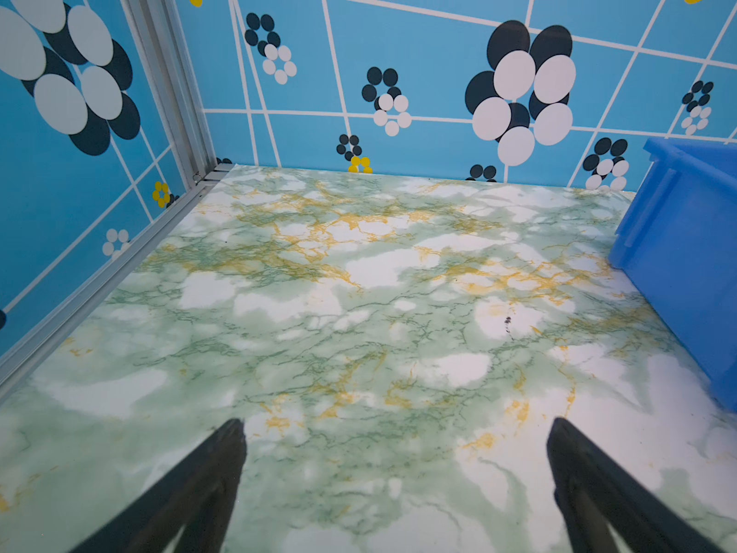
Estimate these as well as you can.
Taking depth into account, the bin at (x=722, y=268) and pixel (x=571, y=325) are 10.1 cm apart.
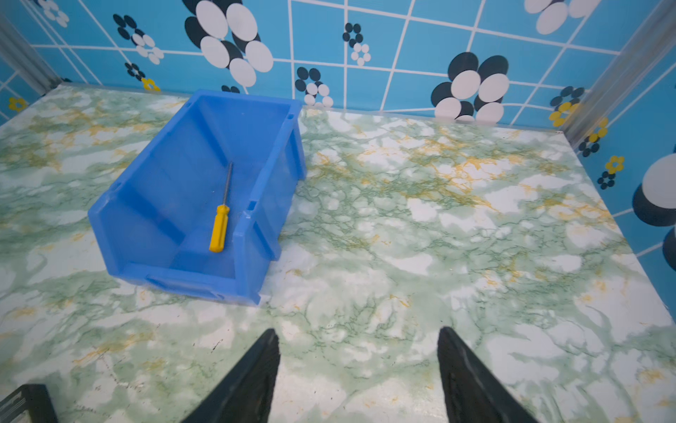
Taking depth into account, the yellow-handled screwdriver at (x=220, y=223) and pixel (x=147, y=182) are 9.0 cm apart.
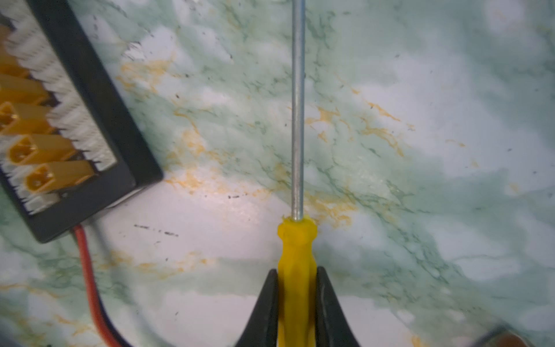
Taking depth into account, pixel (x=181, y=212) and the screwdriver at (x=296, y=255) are 7.5 cm apart.
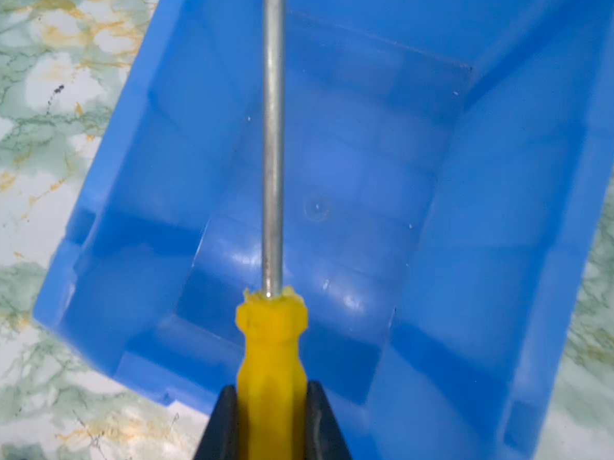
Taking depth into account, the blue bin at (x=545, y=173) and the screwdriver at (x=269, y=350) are 10.8 cm apart.
